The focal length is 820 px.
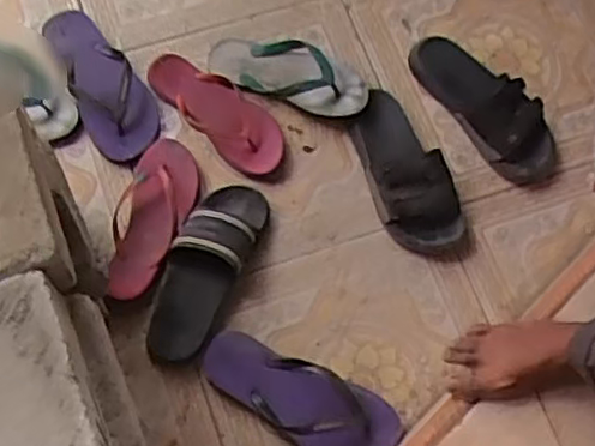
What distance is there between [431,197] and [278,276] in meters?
0.242

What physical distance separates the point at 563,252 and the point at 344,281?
12.65 inches

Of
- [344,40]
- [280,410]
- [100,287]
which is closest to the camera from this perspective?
[100,287]

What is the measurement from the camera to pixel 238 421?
3.510 feet

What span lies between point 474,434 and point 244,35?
73.1cm

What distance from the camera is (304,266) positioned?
1.157 metres

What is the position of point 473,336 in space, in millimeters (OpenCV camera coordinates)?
(222, 144, 1047)

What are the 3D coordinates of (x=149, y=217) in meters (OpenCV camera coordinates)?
(-0.212, -0.008, 1.166)

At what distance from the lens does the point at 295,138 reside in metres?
1.226

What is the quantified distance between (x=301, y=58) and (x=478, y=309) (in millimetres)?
452

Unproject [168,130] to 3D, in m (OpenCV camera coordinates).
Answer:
(-0.192, -0.139, 1.216)

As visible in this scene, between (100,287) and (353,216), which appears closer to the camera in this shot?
(100,287)

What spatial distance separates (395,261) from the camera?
1157 millimetres

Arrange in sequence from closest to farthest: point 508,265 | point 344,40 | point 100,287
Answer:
point 100,287, point 508,265, point 344,40

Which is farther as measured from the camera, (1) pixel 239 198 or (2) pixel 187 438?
(1) pixel 239 198

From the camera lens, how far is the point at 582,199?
1219 millimetres

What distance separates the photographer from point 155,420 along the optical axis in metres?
1.070

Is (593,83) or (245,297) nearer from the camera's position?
(245,297)

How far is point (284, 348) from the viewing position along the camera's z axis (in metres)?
1.106

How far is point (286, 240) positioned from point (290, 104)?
0.699 ft

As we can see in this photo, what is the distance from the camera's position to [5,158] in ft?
2.480

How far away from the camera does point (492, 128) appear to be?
3.911ft

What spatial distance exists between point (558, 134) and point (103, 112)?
674 millimetres
